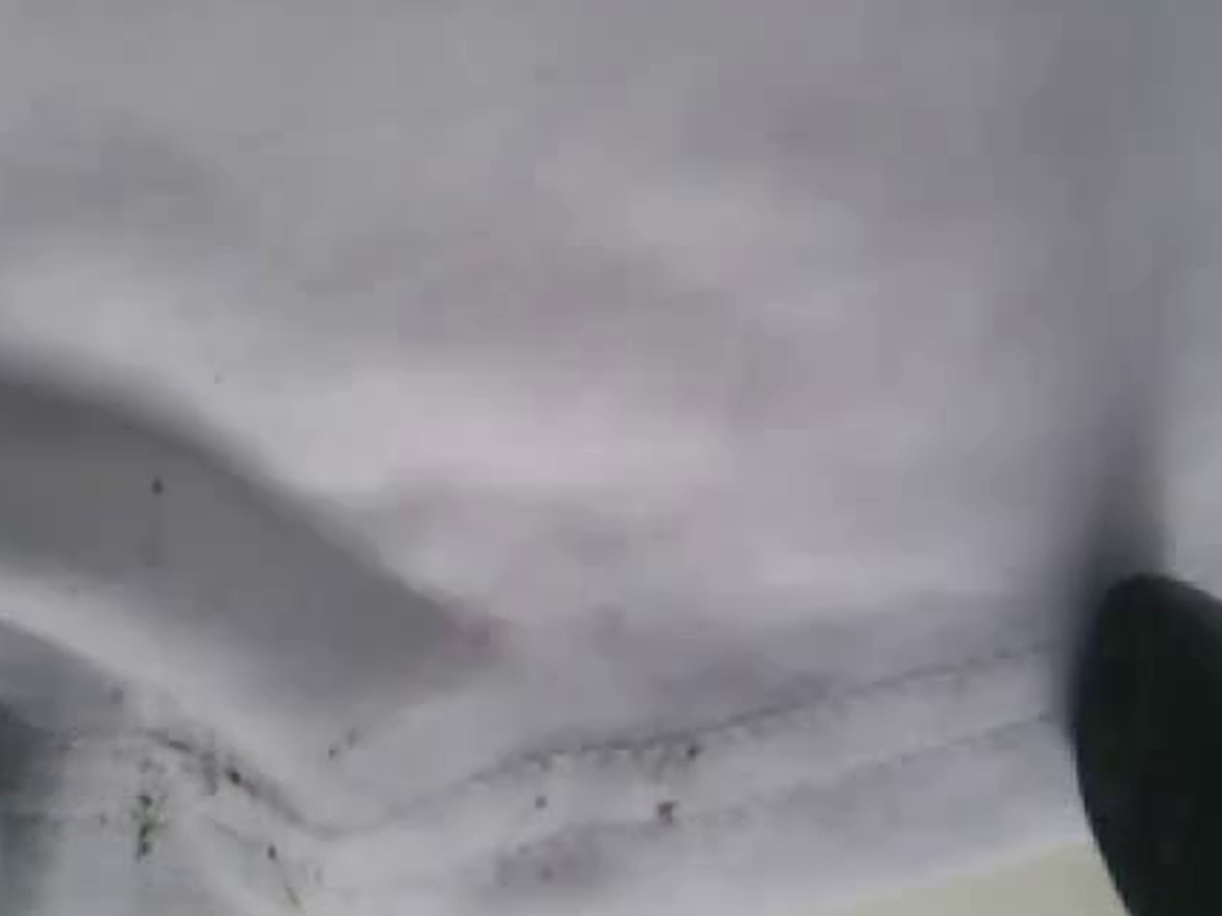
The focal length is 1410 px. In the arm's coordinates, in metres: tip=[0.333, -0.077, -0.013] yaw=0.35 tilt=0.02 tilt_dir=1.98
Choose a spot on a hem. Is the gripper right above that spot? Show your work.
Hem: pixel (619, 800)
Spot straight below the gripper: (524, 631)
Gap right in the picture: about 0.008 m
Gap up in the picture: about -0.016 m
Picture right, in the arm's axes = (cos(yaw), sin(yaw)) = (cos(0.35), sin(0.35)) = (0.939, 0.343)
Picture up, in the arm's axes = (-sin(yaw), cos(yaw)) = (-0.343, 0.939)
Move = gap right * picture right + gap up * picture up = 0.008 * (0.939, 0.343) + (-0.016) * (-0.343, 0.939) = (0.013, -0.012) m
Goal = tip + move = (0.333, -0.077) + (0.013, -0.012) = (0.346, -0.089) m
Distance to move = sqrt(0.013^2 + (-0.012)^2) = 0.018 m
Lined up (within 0.02 m)? 0.018 < 0.02, so yes
